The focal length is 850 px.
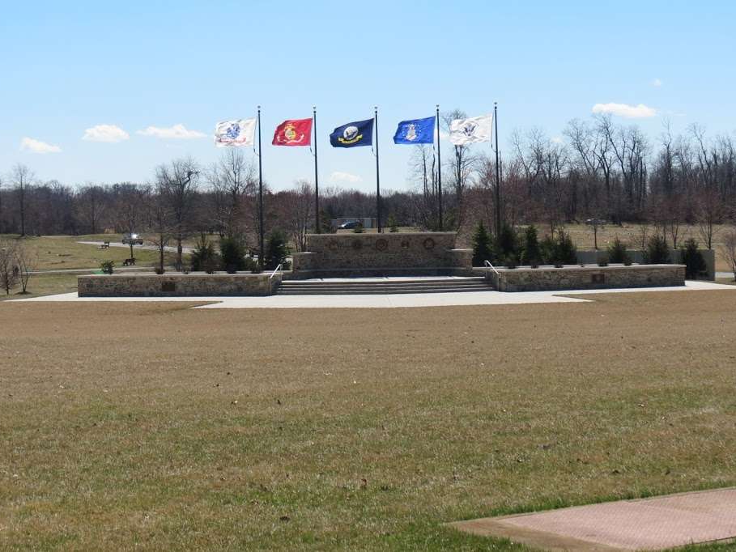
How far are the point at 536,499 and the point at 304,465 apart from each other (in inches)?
84.1

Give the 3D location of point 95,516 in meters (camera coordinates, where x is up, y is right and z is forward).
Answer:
(-1.72, -1.94, 6.08)

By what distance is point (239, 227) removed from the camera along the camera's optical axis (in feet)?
228

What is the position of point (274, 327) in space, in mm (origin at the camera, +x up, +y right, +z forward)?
(-1392, -2521, 23008)

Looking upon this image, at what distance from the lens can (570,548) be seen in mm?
4806

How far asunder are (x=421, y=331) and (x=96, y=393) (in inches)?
421

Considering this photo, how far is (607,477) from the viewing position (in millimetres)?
6780

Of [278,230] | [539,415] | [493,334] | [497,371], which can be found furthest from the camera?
[278,230]

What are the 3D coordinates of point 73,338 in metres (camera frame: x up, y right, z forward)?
(-1.46, -6.86, 19.83)

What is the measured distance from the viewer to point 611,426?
8.55m

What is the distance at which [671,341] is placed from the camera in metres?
16.4

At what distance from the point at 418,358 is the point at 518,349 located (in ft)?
7.14

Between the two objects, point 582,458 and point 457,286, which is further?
point 457,286

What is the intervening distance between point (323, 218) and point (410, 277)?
898 inches

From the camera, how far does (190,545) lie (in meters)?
5.43

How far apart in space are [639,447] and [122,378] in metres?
7.82

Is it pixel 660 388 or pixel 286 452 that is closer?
pixel 286 452

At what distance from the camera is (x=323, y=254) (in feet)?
143

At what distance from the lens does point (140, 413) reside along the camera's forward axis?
9649 mm

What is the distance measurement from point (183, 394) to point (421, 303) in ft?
67.8

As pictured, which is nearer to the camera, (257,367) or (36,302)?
(257,367)

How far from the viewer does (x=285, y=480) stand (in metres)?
6.96

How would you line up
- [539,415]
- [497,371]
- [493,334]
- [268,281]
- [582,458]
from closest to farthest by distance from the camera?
[582,458]
[539,415]
[497,371]
[493,334]
[268,281]
